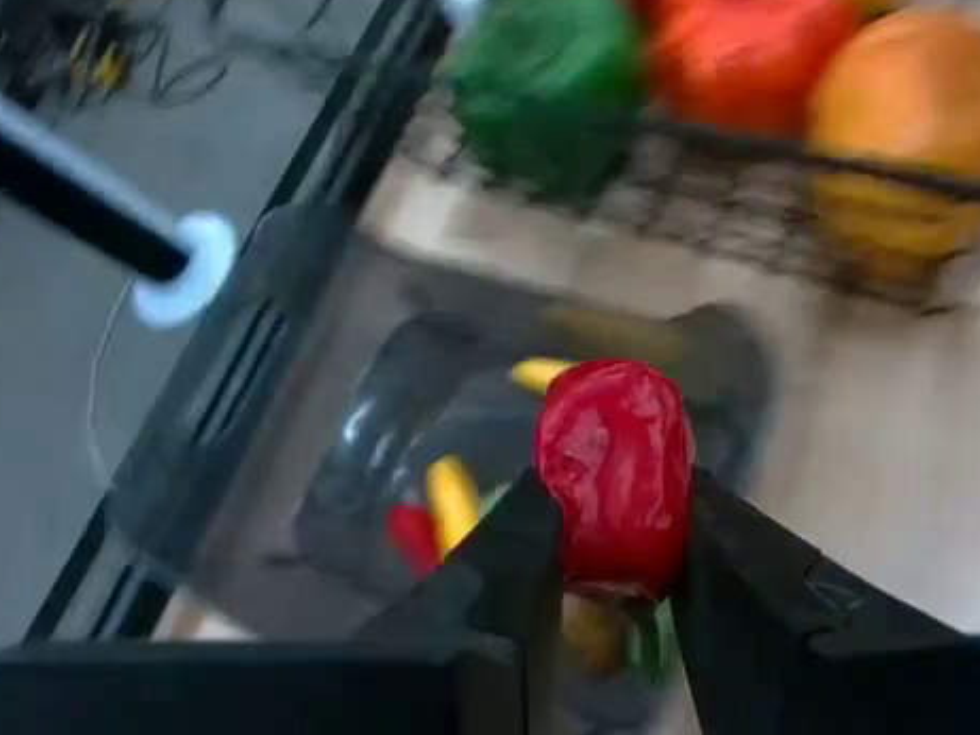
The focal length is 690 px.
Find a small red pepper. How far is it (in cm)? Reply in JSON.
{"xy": [615, 434], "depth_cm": 9.3}
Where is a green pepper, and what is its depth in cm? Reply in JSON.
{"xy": [543, 69], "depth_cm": 25.1}
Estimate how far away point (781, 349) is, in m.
0.261
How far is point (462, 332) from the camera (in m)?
0.308
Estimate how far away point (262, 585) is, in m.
0.247
